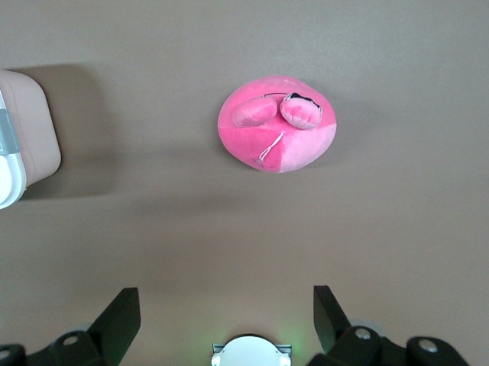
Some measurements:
How much distance separates the camera from the toy?
[a] 39.9 centimetres
[b] 80.2 centimetres
Answer: a
Grasp planning: width of the toy?
[a] 11.3 centimetres
[b] 17.0 centimetres
Answer: b
